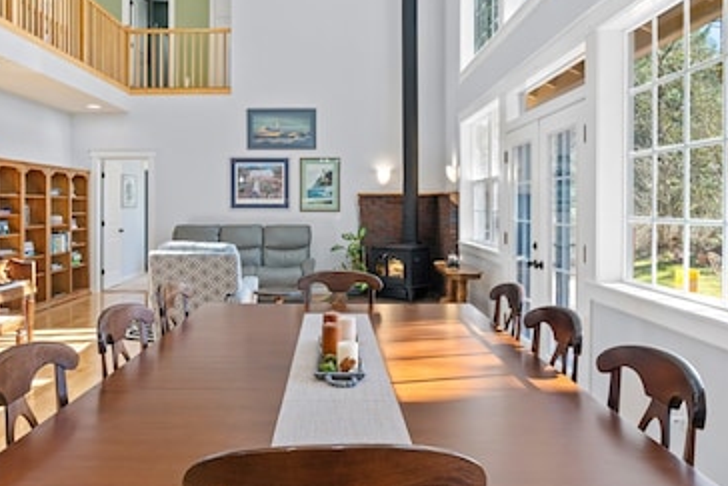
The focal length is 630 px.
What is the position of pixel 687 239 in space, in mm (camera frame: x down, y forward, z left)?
(-23, 2747, -1363)

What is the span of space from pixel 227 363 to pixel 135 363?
0.29 meters

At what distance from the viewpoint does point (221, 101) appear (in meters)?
8.22

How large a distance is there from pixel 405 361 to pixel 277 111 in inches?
262

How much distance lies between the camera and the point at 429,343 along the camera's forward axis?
2318 millimetres

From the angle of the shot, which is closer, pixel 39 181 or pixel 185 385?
pixel 185 385

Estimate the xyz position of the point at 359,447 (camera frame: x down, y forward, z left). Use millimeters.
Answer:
(290, 919, 9)

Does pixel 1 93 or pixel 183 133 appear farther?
pixel 183 133

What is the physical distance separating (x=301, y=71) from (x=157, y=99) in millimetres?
1976

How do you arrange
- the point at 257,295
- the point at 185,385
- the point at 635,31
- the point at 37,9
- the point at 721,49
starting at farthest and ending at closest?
the point at 257,295, the point at 37,9, the point at 635,31, the point at 721,49, the point at 185,385

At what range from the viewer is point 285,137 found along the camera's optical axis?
8.25m

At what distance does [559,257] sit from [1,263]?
4.02 metres

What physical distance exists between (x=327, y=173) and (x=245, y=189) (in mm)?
1125

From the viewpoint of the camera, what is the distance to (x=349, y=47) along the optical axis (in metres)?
8.16

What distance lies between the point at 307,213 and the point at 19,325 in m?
4.40

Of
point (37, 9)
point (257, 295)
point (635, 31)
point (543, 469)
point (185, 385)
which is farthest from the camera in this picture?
point (257, 295)

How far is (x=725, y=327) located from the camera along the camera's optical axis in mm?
2295

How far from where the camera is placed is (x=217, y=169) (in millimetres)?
8300

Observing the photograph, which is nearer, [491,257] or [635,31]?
[635,31]

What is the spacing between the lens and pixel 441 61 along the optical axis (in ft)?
26.6

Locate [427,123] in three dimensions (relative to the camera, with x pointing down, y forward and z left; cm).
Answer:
(-157, 813, -80)

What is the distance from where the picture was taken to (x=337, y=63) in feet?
26.8

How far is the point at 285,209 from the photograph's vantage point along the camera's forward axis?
27.4ft
